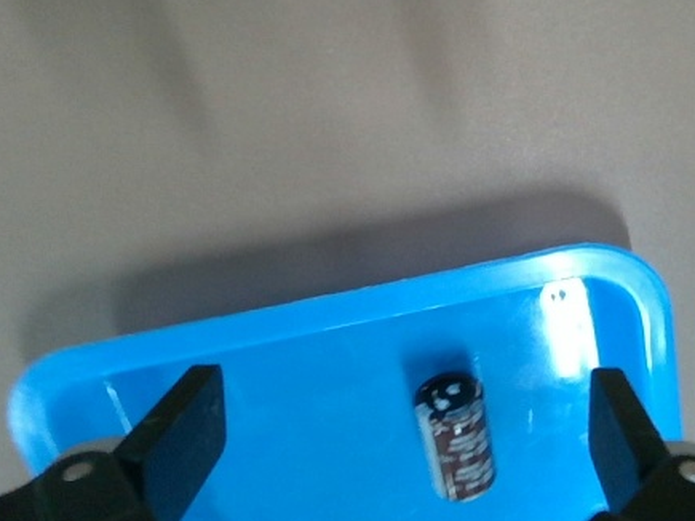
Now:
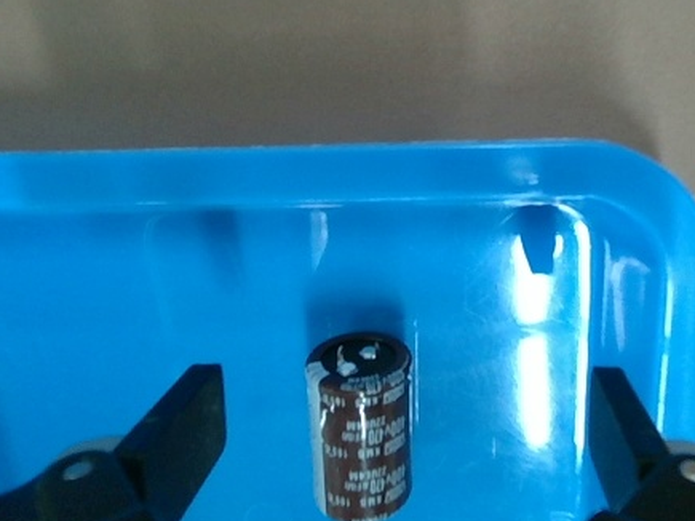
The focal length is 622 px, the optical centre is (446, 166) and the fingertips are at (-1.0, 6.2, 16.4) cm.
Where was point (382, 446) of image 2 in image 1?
[475, 450]
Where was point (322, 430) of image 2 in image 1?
[435, 447]
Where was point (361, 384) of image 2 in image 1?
[456, 415]
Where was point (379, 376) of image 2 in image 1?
[466, 406]
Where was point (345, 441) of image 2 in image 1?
[451, 452]
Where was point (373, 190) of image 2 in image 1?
[443, 300]
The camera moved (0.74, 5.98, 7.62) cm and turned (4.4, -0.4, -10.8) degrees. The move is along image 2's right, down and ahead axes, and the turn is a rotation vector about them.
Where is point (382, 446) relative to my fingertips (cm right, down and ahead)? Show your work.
Same point in image 1: (475, 450)
Lens distortion: small
With the camera's turn undone = (475, 450) rotated by (-4.4, 0.4, 10.8) degrees = (420, 511)
Shift in y = 511 - 446 = 65 px
Pixels from centre = 511 - 166 = 345 px
Depth = (focal length * move down - pixels from centre * move ahead) / shift = (622 * 5.98 - 345 * 7.62) / 65 = (3719.56 - 2628.9) / 65 = 1090.66 / 65 = 16.8 cm
Right of the camera = (x - centre x) * depth / focal length = (382 - 446) * 16.8 / 622 = -1.7 cm
Down from the camera = (y - centre y) * depth / focal length = (446 - 166) * 16.8 / 622 = 7.6 cm
From the fingertips = (right, down, depth) - fingertips = (-1.7, 7.6, 16.8) - (-1.0, 6.2, 16.4) = (-0.7, 1.4, 0.4) cm
Would closing now pinch that exact spot? maybe
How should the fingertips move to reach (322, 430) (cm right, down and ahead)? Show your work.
Same point in image 1: (435, 447)
Lens distortion: small
With the camera's turn undone = (435, 447) rotated by (-4.4, 0.4, 10.8) degrees = (380, 499)
Shift in y = 499 - 430 = 69 px
Pixels from centre = 499 - 166 = 333 px
Depth = (focal length * move down - pixels from centre * move ahead) / shift = (622 * 5.98 - 333 * 7.62) / 69 = (3719.56 - 2537.46) / 69 = 1182.1 / 69 = 17.1 cm
Right of the camera = (x - centre x) * depth / focal length = (322 - 446) * 17.1 / 622 = -3.4 cm
Down from the camera = (y - centre y) * depth / focal length = (430 - 166) * 17.1 / 622 = 7.3 cm
From the fingertips = (right, down, depth) - fingertips = (-3.4, 7.3, 17.1) - (-1.0, 6.2, 16.4) = (-2.4, 1.1, 0.7) cm
Would closing now pinch that exact spot? maybe
